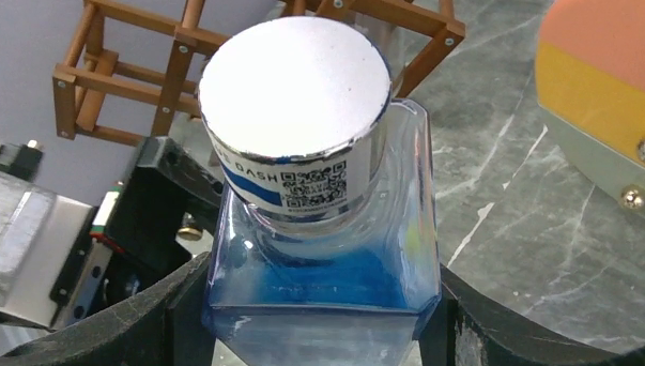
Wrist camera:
Could you estimate how far the point at x=388, y=360 is from the camera?
=> Roughly 5.1 inches from the viewpoint.
The point at x=543, y=166 or the point at x=302, y=153, farther from camera?
=> My answer is the point at x=543, y=166.
what depth is the point at x=332, y=164 at
=> I'd say 2.9 inches.
Which is nearer in depth, the point at x=597, y=303 or the point at x=440, y=230?
=> the point at x=597, y=303
distance the point at x=302, y=153 and the point at x=440, y=230
=> Around 17.5 inches.
Find the distance between the point at x=641, y=200 and the camera.
=> Somewhere near 14.4 inches.
